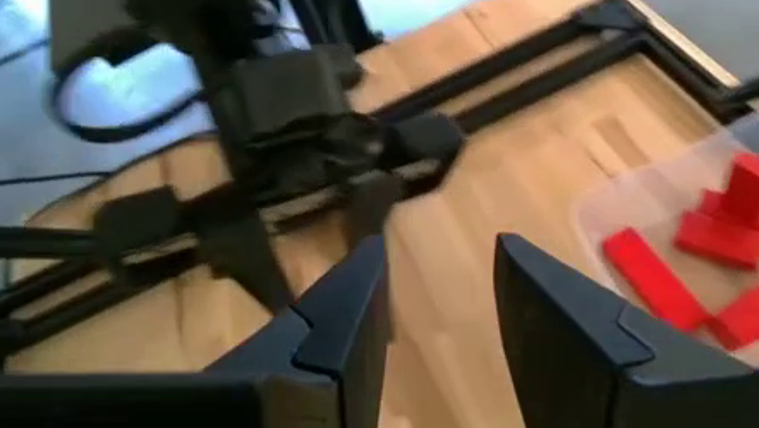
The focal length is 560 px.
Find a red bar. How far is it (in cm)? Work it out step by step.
Location: (660, 287)
Edge pixels: (614, 236), (692, 327)
Apparent span = √((692 - 614)² + (327 - 236)²) = 120 px
Physical span ≈ 8.7 cm
Distance = focal length × physical span / apparent span = 560 × 8.7 / 120 = 40.6 cm
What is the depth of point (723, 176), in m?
0.476
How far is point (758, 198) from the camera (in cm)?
40.0
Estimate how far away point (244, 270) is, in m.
0.259
